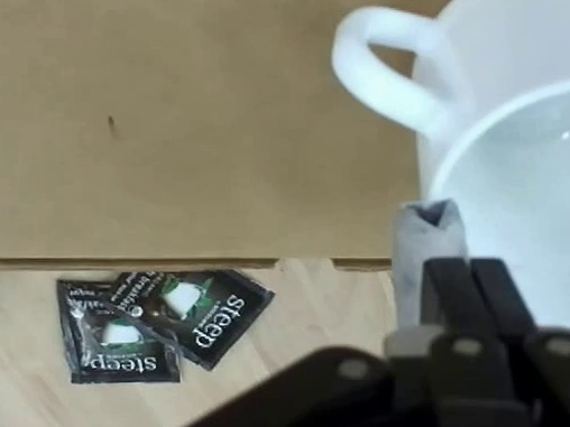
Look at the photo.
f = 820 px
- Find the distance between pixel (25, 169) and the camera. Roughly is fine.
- around 32 centimetres
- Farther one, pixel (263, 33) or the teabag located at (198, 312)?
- the teabag located at (198, 312)
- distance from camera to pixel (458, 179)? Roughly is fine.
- around 24 centimetres
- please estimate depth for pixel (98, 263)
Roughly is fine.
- around 35 centimetres
